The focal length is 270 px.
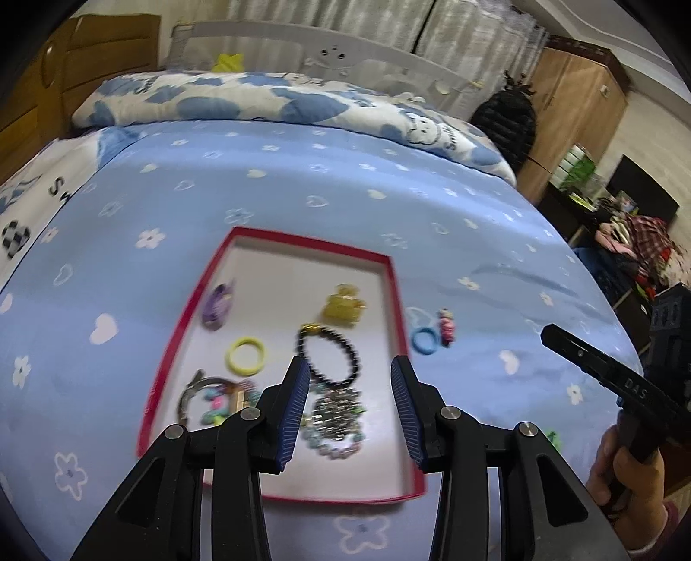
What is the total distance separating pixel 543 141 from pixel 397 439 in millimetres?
2510

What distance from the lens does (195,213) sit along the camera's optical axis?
0.339m

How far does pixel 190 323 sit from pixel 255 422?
191mm

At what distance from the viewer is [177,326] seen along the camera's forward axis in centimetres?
19.5

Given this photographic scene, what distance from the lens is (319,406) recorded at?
21.1 cm

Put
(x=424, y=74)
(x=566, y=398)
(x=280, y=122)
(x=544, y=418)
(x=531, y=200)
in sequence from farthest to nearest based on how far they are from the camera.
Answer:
1. (x=531, y=200)
2. (x=424, y=74)
3. (x=280, y=122)
4. (x=566, y=398)
5. (x=544, y=418)

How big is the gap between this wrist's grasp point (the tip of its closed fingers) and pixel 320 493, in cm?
12.1

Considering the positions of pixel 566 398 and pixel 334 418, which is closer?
pixel 334 418

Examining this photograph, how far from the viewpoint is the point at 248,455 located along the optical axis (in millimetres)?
61

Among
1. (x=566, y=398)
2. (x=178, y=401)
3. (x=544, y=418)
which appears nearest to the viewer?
(x=178, y=401)

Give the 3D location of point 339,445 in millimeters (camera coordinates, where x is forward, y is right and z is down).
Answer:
(192, -9, 121)

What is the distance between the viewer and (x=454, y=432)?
6.8 cm

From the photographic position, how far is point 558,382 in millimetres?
301

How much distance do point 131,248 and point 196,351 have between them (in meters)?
0.195

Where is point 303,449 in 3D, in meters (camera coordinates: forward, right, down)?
(0.183, -0.036, 0.121)

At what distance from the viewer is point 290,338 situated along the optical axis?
25.3 cm

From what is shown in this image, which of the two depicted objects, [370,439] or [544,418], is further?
[544,418]

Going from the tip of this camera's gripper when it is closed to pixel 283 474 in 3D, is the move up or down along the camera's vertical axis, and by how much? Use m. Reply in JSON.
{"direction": "down", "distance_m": 0.101}

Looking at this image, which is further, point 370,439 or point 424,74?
point 424,74

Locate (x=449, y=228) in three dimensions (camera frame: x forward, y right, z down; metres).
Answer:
(0.518, 0.208, -0.142)

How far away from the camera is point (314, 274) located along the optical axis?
0.323 metres

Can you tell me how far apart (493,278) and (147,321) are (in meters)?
0.530

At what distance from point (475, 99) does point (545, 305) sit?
1.572 m

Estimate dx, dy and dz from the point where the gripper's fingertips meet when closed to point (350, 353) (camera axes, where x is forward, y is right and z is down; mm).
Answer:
(128, 1, 22)

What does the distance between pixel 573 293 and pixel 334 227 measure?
665mm

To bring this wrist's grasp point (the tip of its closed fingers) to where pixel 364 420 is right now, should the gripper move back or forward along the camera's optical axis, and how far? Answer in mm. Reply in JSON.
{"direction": "forward", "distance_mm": 83}

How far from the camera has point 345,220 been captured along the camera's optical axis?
42.2cm
